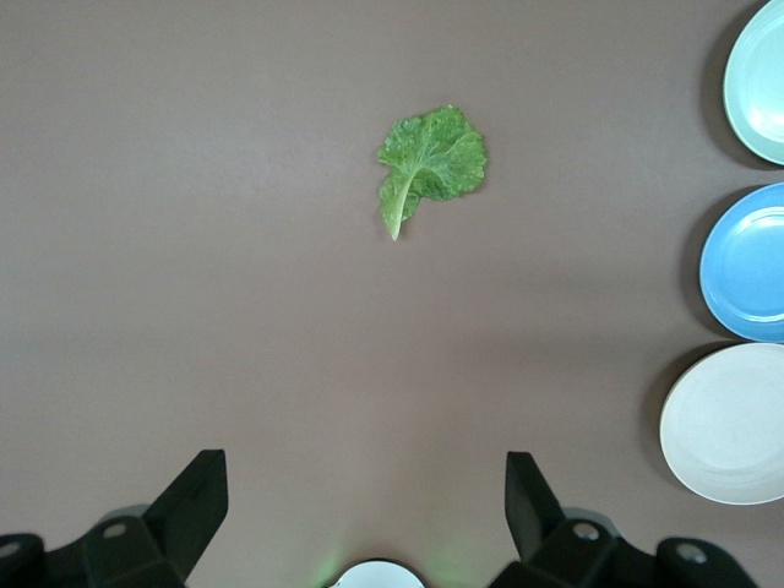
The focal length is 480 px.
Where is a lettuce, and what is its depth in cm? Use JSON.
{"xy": [434, 152], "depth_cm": 58.1}
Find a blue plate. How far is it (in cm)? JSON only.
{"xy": [741, 266], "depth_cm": 58.8}
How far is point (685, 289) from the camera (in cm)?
60.7
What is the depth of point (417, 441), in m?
0.666
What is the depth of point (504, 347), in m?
0.635
